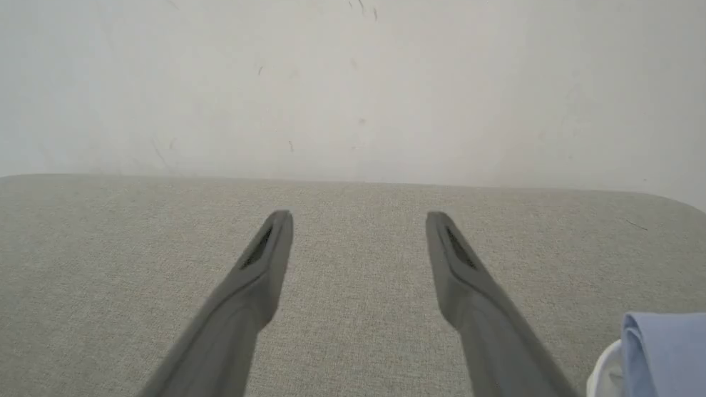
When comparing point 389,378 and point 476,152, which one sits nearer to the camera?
point 389,378

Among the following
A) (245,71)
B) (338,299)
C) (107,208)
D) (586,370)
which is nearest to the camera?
(586,370)

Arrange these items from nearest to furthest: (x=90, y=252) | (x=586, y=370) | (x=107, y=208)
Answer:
1. (x=586, y=370)
2. (x=90, y=252)
3. (x=107, y=208)

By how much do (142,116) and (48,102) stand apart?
0.21m

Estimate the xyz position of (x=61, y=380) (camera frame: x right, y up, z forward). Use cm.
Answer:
(-19.7, -12.3, 24.0)

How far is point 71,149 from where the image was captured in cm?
71.5

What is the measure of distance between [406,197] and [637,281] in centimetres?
23.1

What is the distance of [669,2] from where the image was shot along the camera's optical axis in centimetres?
39.3

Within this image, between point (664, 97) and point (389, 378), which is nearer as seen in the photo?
point (389, 378)

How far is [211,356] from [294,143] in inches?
22.10

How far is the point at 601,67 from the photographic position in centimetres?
45.2

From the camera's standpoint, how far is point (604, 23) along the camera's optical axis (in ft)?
1.38

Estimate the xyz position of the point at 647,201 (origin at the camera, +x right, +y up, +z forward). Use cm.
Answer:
(35.9, -0.4, 41.2)

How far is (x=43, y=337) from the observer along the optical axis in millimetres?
267

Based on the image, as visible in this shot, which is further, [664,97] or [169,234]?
[664,97]

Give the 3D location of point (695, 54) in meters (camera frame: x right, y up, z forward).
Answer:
(0.448, 0.187, 0.419)

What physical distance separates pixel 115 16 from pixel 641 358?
0.74 meters

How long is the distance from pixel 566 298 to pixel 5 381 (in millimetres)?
413

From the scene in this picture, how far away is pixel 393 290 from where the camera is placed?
291 millimetres

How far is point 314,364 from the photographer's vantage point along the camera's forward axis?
0.788 feet

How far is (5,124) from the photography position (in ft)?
2.33

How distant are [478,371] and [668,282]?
13.04 inches

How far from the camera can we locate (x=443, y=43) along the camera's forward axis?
0.47 m
